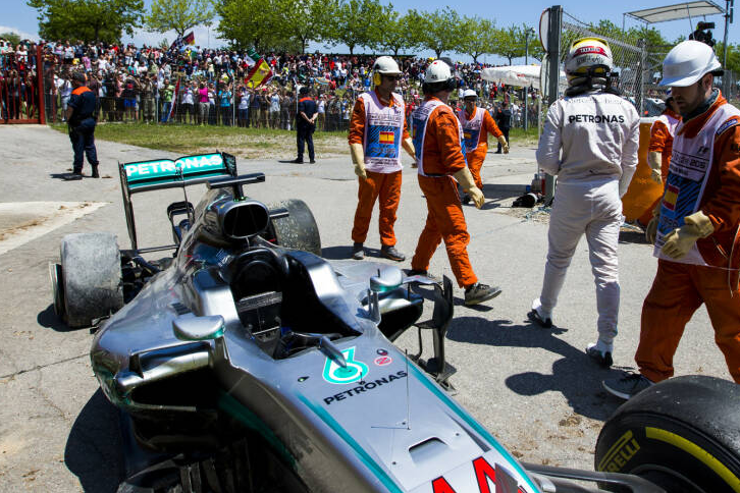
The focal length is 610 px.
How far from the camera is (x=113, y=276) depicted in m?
4.91

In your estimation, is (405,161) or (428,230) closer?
(428,230)

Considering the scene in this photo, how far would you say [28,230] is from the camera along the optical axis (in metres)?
8.23

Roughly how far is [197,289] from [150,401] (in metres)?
0.56

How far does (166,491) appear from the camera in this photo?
2.89 meters

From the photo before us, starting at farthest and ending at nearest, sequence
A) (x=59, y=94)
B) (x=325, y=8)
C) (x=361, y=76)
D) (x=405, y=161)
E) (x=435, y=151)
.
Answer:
(x=325, y=8) > (x=361, y=76) > (x=59, y=94) > (x=405, y=161) > (x=435, y=151)

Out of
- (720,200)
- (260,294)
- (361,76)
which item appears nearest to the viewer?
(720,200)

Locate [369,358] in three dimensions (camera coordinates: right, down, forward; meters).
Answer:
(0.00, 0.46, 2.53)

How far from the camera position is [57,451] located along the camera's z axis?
3.38m

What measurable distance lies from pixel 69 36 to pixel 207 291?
47.3 m

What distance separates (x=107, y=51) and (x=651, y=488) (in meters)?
31.7

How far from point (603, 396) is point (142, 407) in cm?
259

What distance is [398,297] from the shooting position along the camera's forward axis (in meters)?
3.22

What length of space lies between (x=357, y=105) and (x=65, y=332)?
11.1 feet

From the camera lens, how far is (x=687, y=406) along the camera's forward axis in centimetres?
204

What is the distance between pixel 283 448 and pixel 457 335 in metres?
2.40

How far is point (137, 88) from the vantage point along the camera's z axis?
74.7ft

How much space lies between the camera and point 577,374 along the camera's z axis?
394 cm

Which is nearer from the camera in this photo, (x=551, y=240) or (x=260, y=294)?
(x=260, y=294)

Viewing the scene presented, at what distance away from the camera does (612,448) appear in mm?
2268

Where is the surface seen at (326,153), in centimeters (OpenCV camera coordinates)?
(-118, -259, 1710)

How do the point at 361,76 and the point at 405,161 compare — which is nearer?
the point at 405,161

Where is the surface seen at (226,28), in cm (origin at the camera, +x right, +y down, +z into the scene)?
(-1114, -1714, 4869)
